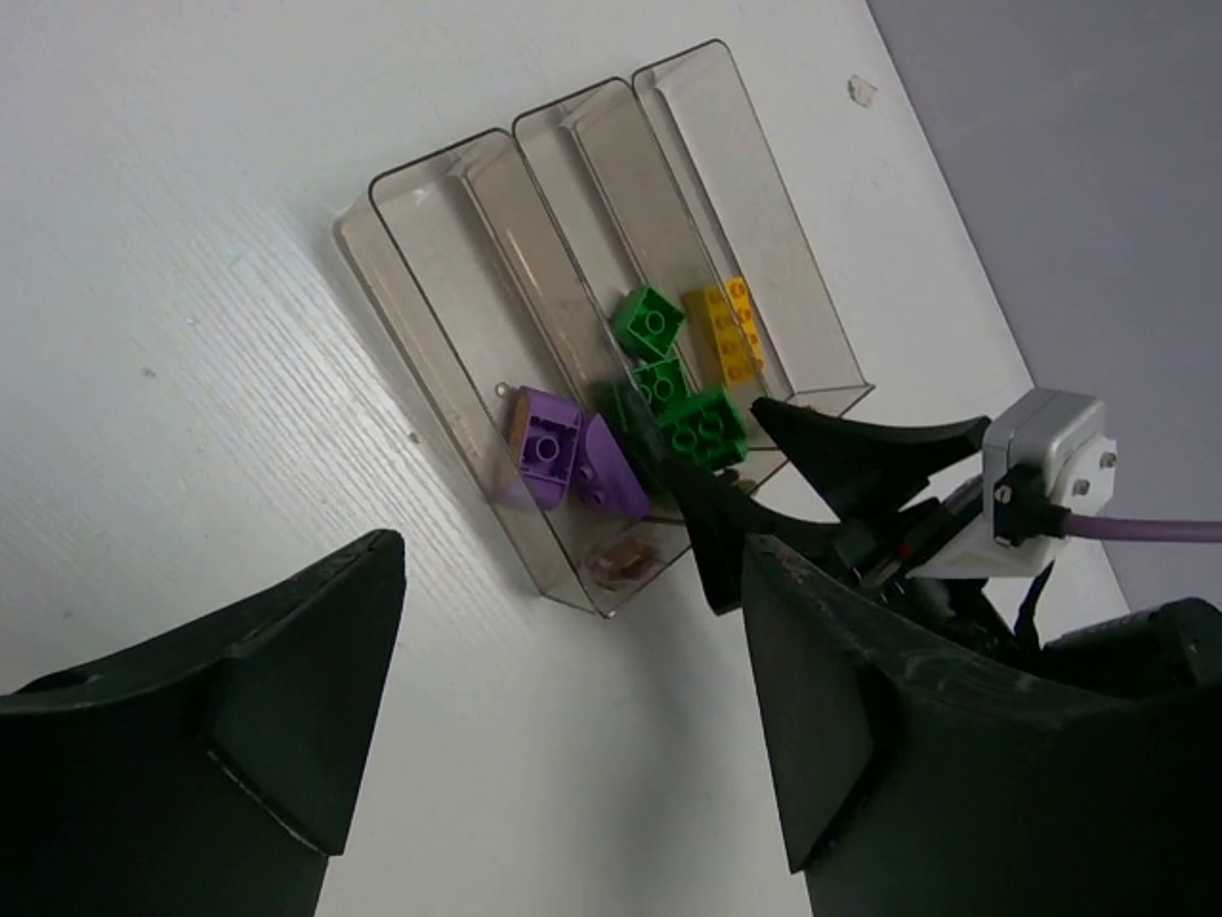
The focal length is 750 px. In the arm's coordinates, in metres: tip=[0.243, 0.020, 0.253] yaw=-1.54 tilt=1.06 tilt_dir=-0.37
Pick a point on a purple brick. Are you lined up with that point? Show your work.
Purple brick: pixel (604, 478)
Where the gripper would land if lowered vertically: (294, 520)
Error right in the picture ≈ 0.150 m
Error up in the picture ≈ 0.021 m
Picture right, in the arm's axes = (cos(yaw), sin(yaw)) = (cos(-1.54), sin(-1.54)) = (0.031, -1.000)
Picture up, in the arm's axes = (-sin(yaw), cos(yaw)) = (1.000, 0.031)
Move = error right · picture right + error up · picture up = 0.150 · (0.031, -1.000) + 0.021 · (1.000, 0.031) = (0.026, -0.149) m
Target = tip + move = (0.243, 0.020) + (0.026, -0.149) = (0.269, -0.129) m
Distance to move = √(0.026² + (-0.149)²) = 0.151 m
Lined up (within 0.02 m)? 0.151 ≥ 0.02, so no
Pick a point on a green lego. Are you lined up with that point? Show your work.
Green lego: pixel (646, 323)
Where the gripper would land if lowered vertically: (294, 520)
Error right in the picture ≈ 0.182 m
Error up in the picture ≈ 0.110 m
Picture right, in the arm's axes = (cos(yaw), sin(yaw)) = (cos(-1.54), sin(-1.54)) = (0.031, -1.000)
Picture up, in the arm's axes = (-sin(yaw), cos(yaw)) = (1.000, 0.031)
Move = error right · picture right + error up · picture up = 0.182 · (0.031, -1.000) + 0.110 · (1.000, 0.031) = (0.116, -0.179) m
Target = tip + move = (0.243, 0.020) + (0.116, -0.179) = (0.359, -0.159) m
Distance to move = √(0.116² + (-0.179)²) = 0.213 m
Lined up (within 0.02 m)? 0.213 ≥ 0.02, so no
